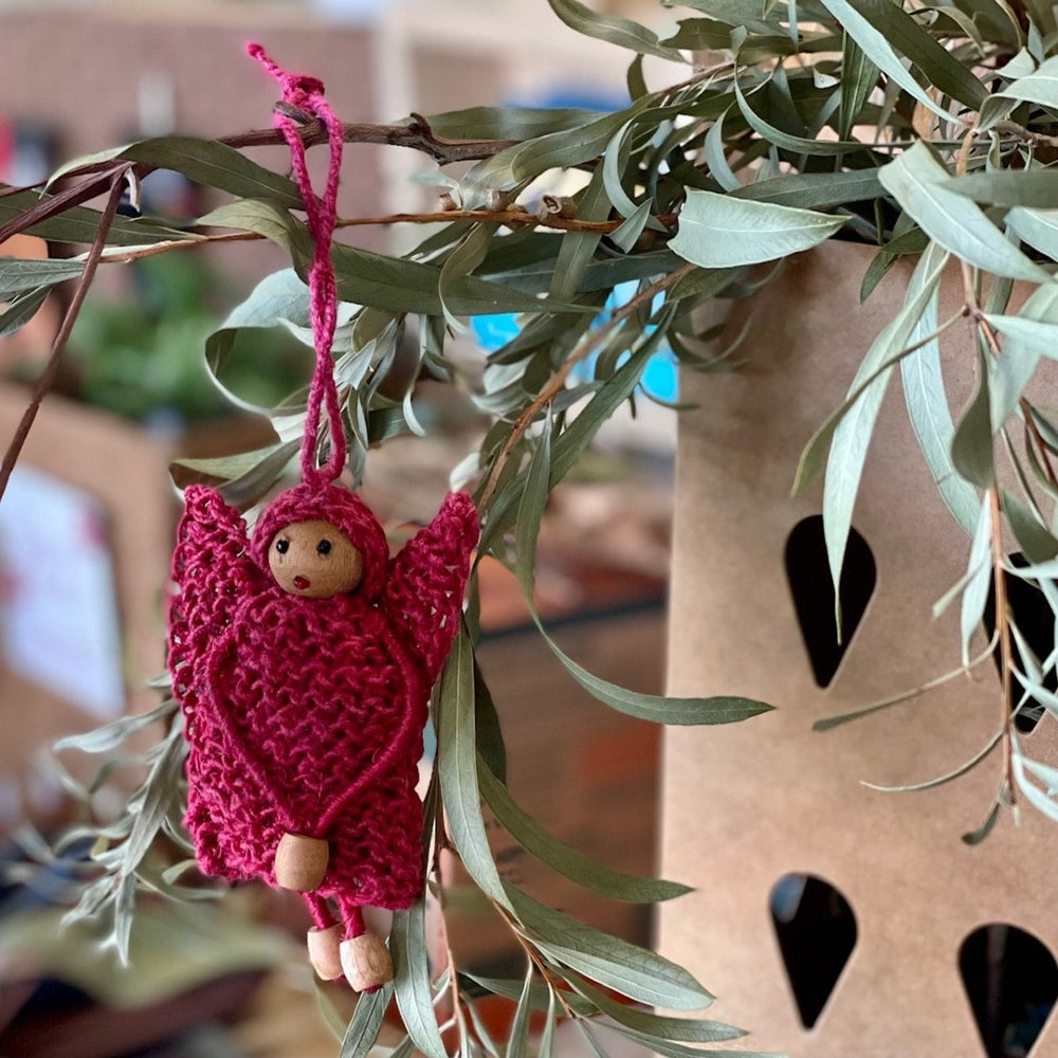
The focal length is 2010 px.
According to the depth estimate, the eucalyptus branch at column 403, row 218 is 39.3 cm from the camera.
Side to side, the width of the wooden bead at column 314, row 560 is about 1.9 cm.
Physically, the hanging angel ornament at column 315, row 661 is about 18.2 cm in length.
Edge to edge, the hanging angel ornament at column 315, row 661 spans 5.6 cm.
